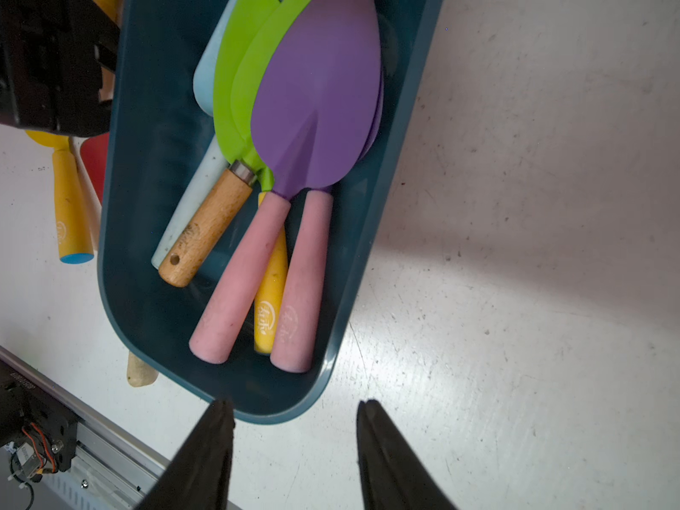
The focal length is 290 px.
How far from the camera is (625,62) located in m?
0.155

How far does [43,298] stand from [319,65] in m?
0.382

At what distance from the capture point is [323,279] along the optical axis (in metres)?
0.174

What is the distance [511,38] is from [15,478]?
2.169 feet

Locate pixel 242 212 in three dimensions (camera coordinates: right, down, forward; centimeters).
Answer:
(-7.5, -3.0, 20.8)

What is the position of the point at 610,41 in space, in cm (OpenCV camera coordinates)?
(12.6, -9.4, 15.5)

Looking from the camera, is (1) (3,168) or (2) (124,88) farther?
(1) (3,168)

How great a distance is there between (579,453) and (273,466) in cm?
20.1

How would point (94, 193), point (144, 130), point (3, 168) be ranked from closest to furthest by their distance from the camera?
point (144, 130) < point (94, 193) < point (3, 168)

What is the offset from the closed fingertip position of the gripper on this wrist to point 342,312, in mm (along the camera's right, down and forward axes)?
(13, -25, 45)

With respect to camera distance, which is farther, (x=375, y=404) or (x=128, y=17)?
(x=128, y=17)

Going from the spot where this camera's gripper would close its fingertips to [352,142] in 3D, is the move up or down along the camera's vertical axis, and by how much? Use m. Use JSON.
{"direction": "up", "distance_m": 0.109}

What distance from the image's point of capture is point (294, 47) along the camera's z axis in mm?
155

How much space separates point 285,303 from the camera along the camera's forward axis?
165mm

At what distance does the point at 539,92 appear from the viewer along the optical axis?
0.535ft

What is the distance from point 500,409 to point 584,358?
0.050m

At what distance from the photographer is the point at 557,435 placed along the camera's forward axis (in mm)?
179

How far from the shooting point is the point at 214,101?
0.174m

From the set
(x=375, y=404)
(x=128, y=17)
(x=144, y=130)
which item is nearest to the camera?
(x=375, y=404)

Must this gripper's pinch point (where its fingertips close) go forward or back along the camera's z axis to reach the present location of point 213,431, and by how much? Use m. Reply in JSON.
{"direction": "back", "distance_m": 0.021}

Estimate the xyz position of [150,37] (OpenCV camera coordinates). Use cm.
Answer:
(-11.4, -12.2, 15.7)

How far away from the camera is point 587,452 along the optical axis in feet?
0.581

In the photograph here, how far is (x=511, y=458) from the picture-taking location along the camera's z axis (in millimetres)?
186

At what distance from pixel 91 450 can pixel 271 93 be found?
1.318 feet

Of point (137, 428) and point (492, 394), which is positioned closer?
point (492, 394)

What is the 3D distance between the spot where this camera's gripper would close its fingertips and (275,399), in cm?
7.1

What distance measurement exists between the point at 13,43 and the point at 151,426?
0.960ft
